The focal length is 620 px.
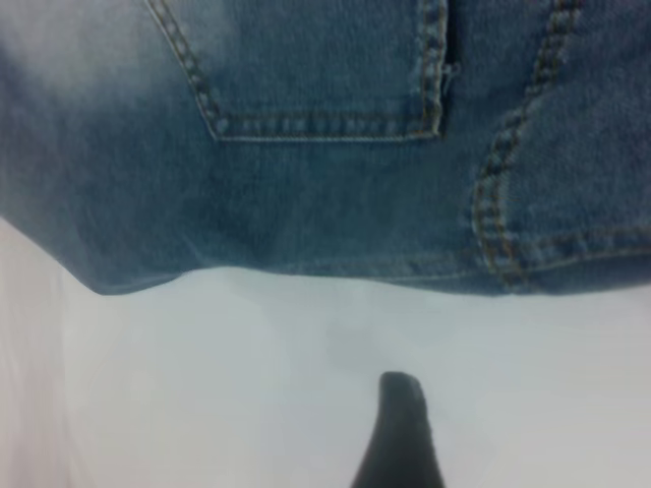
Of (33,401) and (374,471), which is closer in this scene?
(374,471)

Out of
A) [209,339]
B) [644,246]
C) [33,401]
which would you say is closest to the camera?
[644,246]

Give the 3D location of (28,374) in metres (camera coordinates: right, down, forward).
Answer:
(-0.233, 0.100, 0.499)

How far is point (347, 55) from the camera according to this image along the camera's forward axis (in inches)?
8.87

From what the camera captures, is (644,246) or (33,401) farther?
(33,401)

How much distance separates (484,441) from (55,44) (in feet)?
0.889

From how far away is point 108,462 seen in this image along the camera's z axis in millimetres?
469

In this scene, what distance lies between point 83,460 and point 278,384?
9.35 inches

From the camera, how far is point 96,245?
31.9 cm

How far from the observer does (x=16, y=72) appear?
12.52 inches

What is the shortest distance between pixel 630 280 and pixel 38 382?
0.463 m

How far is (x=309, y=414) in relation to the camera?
334 millimetres

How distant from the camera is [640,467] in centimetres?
23.8

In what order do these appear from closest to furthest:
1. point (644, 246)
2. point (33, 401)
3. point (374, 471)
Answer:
point (374, 471), point (644, 246), point (33, 401)

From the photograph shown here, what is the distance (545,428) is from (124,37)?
0.807 feet

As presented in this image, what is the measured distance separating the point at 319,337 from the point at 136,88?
14.7 centimetres

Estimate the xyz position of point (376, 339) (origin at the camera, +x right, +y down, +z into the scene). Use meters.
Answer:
(0.027, 0.043, 0.294)

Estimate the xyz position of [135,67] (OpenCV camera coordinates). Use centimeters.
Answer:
(-8.2, -8.1, 27.8)

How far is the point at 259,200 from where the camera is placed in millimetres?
258

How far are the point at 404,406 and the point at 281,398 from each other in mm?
244

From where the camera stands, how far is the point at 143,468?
0.444 meters

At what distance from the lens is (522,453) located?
26.7cm
